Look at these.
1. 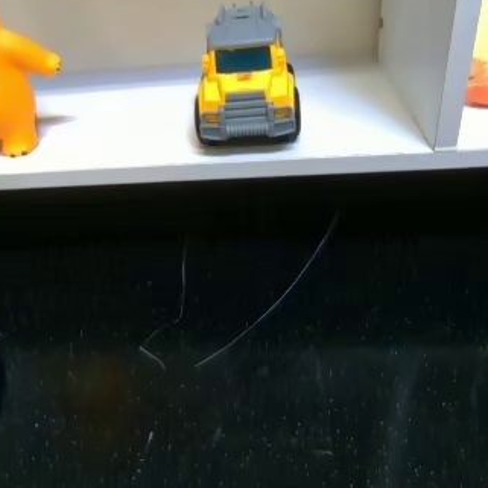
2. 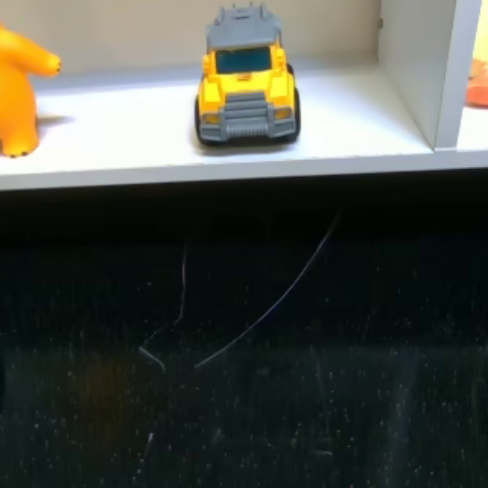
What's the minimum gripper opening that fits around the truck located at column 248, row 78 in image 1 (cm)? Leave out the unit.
5

